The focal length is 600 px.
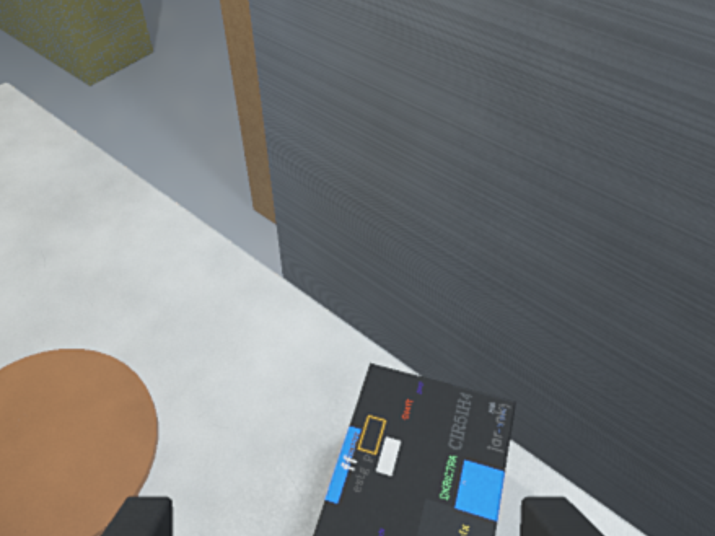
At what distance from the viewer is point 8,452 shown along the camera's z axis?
0.227 metres

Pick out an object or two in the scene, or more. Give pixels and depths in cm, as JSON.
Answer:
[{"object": "box", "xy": [411, 518], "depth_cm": 17.2}, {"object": "coaster", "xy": [39, 458], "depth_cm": 22.6}]

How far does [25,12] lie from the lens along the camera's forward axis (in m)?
1.622

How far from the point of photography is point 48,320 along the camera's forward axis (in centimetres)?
27.5

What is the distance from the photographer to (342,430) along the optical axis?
0.796 feet

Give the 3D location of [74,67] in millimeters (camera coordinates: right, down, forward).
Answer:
(-785, -551, 1622)

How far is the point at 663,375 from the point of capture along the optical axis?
19.67 inches

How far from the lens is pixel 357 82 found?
20.99 inches

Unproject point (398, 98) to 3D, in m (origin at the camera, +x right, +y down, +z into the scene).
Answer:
(0.032, -0.140, 0.513)

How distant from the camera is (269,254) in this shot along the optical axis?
4.048 ft

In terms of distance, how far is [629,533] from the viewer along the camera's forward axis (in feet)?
0.722

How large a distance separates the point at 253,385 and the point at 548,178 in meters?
0.301
